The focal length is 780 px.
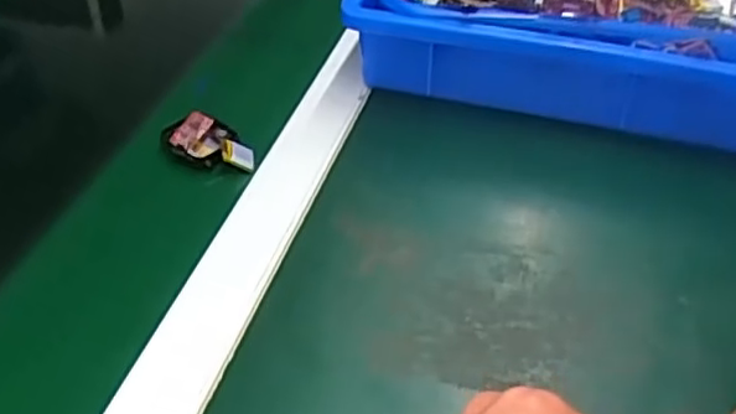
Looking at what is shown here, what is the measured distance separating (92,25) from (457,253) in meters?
2.44

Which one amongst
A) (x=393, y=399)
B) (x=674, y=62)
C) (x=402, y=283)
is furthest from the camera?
(x=674, y=62)

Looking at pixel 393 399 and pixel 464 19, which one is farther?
pixel 464 19

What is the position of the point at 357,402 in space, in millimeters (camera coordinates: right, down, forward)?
(-5, 88, 351)

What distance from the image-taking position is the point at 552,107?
1.634 ft

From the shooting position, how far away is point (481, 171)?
48.7cm

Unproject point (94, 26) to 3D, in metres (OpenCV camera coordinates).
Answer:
(-0.902, -0.595, 2.582)

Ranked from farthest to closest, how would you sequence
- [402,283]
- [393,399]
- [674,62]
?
[674,62]
[402,283]
[393,399]

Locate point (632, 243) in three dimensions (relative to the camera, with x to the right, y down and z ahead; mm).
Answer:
(146, 20, 433)

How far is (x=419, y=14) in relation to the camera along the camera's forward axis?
0.49 metres

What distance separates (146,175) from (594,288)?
271 mm

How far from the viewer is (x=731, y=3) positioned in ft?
1.70

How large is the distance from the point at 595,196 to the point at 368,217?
138 mm

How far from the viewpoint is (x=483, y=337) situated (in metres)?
0.38

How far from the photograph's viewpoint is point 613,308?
395 millimetres

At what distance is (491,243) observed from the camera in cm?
43.1

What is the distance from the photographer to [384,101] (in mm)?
541

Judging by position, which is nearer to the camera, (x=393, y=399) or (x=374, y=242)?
(x=393, y=399)

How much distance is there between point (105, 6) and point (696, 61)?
2.38m

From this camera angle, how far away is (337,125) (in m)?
0.53

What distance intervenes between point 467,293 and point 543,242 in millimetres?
60

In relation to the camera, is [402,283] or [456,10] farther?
[456,10]

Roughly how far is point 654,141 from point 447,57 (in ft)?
0.46
